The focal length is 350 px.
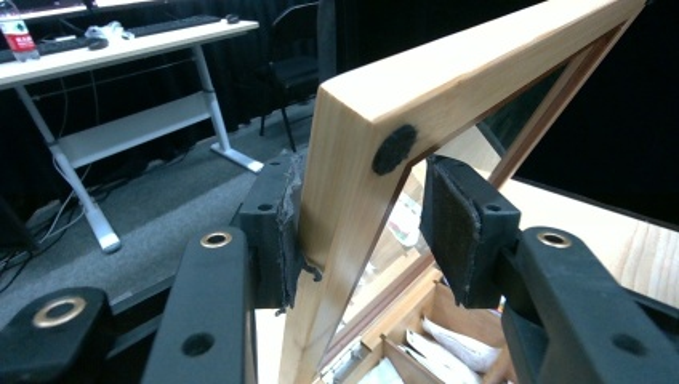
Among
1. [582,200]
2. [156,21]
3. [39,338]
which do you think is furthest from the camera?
[156,21]

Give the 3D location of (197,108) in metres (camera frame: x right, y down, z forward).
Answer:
(-0.801, -0.477, 1.959)

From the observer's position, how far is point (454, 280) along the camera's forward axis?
0.09 metres

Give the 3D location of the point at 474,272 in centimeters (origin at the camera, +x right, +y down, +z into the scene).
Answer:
(3.2, 1.9, 8.2)

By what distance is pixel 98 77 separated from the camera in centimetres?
166.7

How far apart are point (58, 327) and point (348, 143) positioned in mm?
60

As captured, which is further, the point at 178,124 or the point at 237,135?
the point at 237,135

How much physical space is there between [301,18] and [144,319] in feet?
6.73

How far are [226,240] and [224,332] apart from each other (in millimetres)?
25

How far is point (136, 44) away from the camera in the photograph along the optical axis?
1.37 meters

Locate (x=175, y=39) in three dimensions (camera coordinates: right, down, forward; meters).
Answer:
(-0.662, -0.618, 1.392)

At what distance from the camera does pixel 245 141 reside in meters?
2.23

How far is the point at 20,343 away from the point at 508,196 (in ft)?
1.76

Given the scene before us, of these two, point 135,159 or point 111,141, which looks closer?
point 111,141

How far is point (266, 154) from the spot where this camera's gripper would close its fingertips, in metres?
2.03

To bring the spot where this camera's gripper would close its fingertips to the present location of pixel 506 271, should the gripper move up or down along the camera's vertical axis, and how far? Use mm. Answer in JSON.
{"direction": "down", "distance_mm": 22}

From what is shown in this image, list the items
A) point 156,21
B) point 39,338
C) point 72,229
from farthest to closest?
1. point 156,21
2. point 72,229
3. point 39,338

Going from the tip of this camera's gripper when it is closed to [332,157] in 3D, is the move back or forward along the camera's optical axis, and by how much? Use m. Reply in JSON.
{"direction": "back", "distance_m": 0.029}

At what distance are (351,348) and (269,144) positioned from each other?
79.73 inches

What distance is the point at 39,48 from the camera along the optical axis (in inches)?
53.55

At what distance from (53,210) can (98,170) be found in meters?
0.28

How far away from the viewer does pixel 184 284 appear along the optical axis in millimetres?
62

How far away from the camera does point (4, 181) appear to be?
5.115ft

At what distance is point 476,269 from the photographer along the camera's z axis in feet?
0.27

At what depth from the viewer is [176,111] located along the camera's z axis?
1.88m

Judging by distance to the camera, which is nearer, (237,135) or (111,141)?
(111,141)

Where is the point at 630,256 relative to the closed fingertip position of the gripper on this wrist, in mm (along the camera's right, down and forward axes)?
(328, 79, 287)
